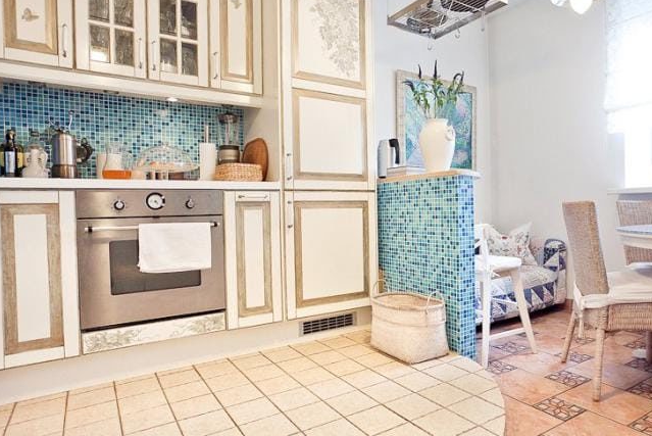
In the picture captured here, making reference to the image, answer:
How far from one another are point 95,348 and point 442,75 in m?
3.46

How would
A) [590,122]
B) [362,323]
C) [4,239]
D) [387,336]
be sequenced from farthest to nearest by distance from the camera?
1. [590,122]
2. [362,323]
3. [387,336]
4. [4,239]

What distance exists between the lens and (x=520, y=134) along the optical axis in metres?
3.89

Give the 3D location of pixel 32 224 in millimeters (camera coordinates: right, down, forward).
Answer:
(-1266, 23, 1880)

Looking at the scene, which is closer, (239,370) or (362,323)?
(239,370)

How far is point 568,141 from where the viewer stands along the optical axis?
3457mm

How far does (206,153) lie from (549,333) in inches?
105

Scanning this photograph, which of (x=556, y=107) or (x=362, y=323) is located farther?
(x=556, y=107)

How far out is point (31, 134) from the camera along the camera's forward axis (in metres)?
2.33

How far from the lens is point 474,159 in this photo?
4.09 meters

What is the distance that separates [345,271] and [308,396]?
930 millimetres

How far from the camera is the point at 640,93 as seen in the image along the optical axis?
2.92 m

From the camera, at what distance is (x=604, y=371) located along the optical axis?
2.19 meters

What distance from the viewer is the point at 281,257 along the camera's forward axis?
2.41 m

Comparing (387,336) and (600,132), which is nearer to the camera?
(387,336)

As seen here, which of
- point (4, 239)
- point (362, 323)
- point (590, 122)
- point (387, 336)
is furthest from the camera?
point (590, 122)

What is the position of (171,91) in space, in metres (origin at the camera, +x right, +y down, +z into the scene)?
(-0.87, -0.72, 2.38)

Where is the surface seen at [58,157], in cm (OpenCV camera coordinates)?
(-137, -31, 221)

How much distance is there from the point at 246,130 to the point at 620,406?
258 cm

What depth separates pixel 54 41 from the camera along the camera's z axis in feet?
6.78

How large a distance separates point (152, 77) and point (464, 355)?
2.27 m

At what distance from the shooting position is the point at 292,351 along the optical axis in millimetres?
2370

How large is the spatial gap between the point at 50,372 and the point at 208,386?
70 centimetres
